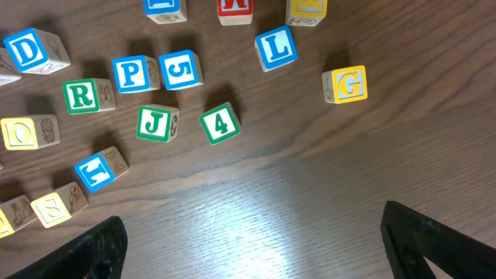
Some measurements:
fingertips to the wooden block near (29, 132) under 20 centimeters? Reply YES or NO. NO
In this picture, the green-faced cube near (88, 93) is left of the gripper or right? left
State the up/down offset of the green-faced cube near (88, 93) from the gripper's pointing line in the gripper's own frame. [centimeters] Count up as positive. 1.5
What is the remaining forward travel for the fingers to reach the green-faced cube near (88, 93), in centimeters? 14.8
